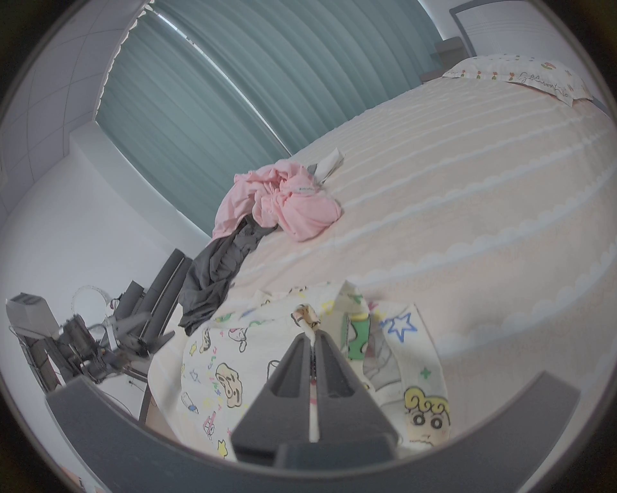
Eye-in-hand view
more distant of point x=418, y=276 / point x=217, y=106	point x=217, y=106
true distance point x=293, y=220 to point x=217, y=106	160.9 cm
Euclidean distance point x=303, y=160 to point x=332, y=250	69.0 cm
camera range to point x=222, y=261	37.9 cm
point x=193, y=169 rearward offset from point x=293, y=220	123.8 cm
